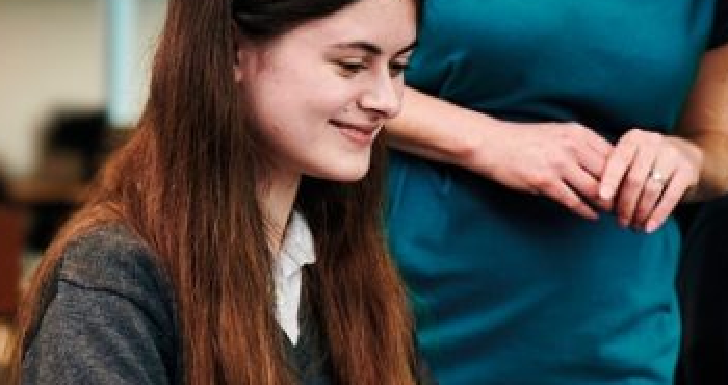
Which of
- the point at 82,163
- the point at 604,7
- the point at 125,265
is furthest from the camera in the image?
the point at 82,163

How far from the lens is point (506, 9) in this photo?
201cm

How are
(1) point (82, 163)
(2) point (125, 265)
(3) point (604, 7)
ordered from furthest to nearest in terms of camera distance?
(1) point (82, 163), (3) point (604, 7), (2) point (125, 265)

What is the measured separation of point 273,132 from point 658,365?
0.65 metres

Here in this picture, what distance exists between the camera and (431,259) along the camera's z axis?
2.09 m

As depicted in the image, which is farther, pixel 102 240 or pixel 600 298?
pixel 600 298

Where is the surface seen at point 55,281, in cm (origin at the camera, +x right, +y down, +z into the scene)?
(-22, 6, 154)

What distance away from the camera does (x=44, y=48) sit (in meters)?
5.40

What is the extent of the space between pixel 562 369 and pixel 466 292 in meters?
0.12

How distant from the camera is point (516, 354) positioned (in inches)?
82.7

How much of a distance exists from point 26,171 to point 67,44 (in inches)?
14.0

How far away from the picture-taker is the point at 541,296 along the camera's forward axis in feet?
6.89

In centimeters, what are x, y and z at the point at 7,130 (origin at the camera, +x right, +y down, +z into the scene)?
(-88, -16, 532)

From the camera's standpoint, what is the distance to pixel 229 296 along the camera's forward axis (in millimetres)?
1602

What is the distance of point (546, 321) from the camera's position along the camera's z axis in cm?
210

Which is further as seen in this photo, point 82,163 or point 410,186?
point 82,163

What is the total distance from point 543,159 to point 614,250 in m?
0.22

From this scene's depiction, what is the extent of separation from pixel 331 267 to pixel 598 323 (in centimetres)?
42

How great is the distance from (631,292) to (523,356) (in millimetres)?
131

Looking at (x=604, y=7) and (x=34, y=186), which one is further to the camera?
(x=34, y=186)

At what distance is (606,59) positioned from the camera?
2046 millimetres

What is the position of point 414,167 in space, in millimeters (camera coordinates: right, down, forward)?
(50, -25, 2087)

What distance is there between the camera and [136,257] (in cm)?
156
